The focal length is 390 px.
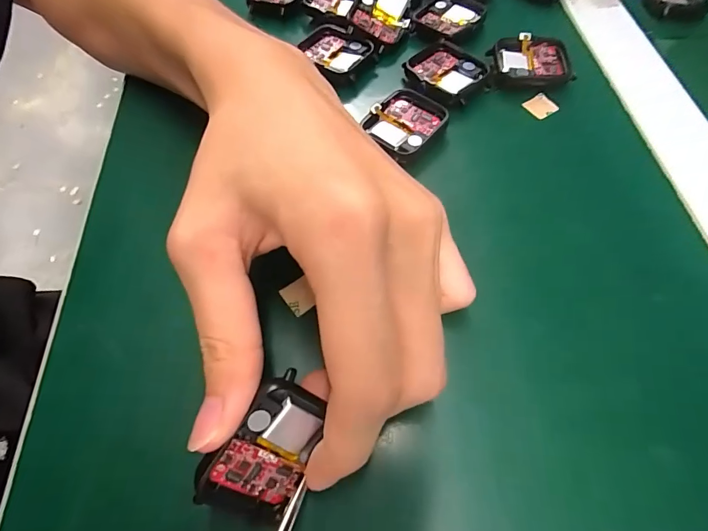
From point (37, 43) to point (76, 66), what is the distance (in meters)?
0.12

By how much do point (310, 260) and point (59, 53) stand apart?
1651mm

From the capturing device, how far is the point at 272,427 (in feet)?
0.42

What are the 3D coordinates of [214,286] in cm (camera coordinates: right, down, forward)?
(-4.4, 0.7, 12.3)

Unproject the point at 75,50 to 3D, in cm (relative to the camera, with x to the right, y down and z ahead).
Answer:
(-90.6, -69.9, 126.4)

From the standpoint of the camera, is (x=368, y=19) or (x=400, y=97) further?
(x=368, y=19)

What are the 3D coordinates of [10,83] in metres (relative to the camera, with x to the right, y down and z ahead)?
(-1.105, -0.587, 1.249)

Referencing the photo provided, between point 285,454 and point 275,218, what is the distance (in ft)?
0.26

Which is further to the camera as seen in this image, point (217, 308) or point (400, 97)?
point (400, 97)

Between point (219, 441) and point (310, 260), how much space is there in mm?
62

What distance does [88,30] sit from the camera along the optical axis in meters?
0.22

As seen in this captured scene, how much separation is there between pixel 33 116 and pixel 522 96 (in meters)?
1.63

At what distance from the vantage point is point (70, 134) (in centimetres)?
134.0

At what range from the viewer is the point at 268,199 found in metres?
0.12

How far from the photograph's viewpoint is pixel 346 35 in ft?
0.80

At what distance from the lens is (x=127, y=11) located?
192 millimetres

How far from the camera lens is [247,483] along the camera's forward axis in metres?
0.13

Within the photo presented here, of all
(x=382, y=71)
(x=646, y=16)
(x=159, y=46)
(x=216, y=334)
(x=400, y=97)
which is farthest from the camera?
(x=646, y=16)

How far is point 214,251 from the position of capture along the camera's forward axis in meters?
0.12

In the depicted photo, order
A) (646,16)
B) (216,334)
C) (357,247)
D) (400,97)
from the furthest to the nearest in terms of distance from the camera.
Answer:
(646,16) → (400,97) → (216,334) → (357,247)

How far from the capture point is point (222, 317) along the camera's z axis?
0.399 feet

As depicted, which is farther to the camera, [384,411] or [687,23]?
[687,23]

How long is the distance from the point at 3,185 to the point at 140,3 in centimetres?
138.6
